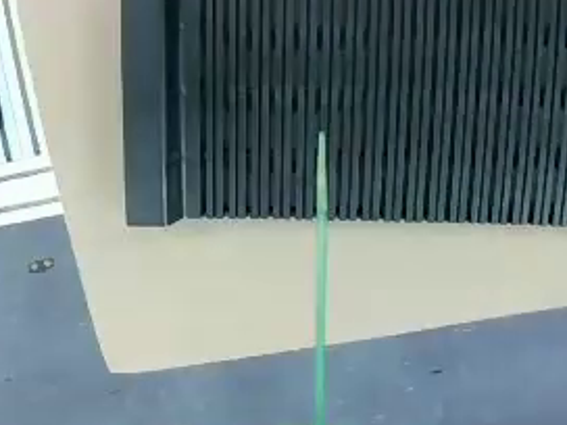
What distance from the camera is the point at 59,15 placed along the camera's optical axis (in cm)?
51.5

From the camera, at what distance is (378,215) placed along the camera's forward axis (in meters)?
0.529

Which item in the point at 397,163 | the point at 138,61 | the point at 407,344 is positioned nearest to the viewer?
the point at 138,61

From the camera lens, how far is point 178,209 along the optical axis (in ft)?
1.703

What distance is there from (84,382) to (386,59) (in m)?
1.282

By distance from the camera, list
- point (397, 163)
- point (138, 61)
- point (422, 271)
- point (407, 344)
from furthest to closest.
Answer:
1. point (407, 344)
2. point (422, 271)
3. point (397, 163)
4. point (138, 61)

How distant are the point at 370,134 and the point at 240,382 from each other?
114.8 centimetres

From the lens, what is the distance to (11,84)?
664 millimetres

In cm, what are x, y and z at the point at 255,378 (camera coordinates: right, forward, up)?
(-6.1, 157.0, -35.4)

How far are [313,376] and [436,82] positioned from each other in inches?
45.35

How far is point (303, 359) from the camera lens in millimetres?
1558

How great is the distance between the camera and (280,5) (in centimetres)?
49.4

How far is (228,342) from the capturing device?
1.895 feet

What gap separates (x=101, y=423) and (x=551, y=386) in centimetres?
102.3

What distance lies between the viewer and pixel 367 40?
50.1cm

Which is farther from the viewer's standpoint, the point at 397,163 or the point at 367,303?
the point at 367,303

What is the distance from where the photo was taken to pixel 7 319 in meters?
1.543

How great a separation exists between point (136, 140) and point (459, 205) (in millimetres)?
232

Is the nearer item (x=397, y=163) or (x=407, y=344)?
(x=397, y=163)

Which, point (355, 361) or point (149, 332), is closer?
point (149, 332)

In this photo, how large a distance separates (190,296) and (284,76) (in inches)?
7.28

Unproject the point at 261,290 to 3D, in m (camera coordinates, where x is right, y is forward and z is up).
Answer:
(-0.017, 0.568, -0.060)

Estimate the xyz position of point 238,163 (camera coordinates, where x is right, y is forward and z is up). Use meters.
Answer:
(-0.032, 0.524, 0.035)
